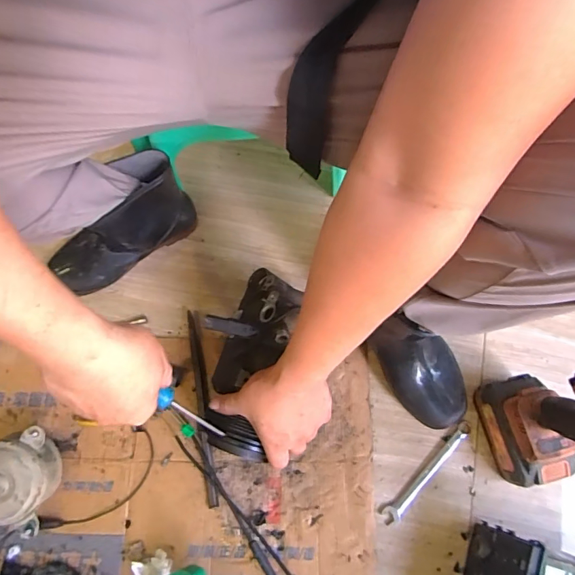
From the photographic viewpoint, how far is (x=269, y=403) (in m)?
0.431

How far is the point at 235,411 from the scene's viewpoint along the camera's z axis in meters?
0.461

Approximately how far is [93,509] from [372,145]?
581 millimetres

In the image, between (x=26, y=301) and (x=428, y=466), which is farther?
(x=428, y=466)

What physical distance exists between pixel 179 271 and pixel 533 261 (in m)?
0.534

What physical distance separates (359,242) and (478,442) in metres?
0.453

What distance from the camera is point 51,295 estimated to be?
0.265 meters

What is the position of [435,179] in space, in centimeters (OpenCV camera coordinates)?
(8.3, -6.1, 24.2)

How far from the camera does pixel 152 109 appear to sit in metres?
0.350

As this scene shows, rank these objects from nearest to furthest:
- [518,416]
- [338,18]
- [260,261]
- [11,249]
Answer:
[11,249] → [338,18] → [518,416] → [260,261]

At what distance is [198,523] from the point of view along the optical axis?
560 mm

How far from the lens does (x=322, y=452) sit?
59.5cm

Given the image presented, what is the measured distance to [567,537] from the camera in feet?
1.909

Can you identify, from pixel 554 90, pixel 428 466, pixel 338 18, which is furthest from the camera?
pixel 428 466

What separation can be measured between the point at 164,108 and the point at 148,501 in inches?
19.27

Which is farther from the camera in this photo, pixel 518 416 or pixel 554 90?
pixel 518 416

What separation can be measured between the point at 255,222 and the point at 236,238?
0.144ft

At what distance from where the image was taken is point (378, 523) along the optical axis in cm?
56.5

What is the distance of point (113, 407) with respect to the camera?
1.054 feet

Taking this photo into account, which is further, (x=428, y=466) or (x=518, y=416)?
(x=428, y=466)

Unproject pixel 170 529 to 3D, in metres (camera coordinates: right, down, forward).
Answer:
(-0.154, 0.318, 0.557)

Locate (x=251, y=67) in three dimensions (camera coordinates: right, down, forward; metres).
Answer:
(-0.026, -0.159, 0.313)

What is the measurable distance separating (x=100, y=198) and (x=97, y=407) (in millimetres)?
293
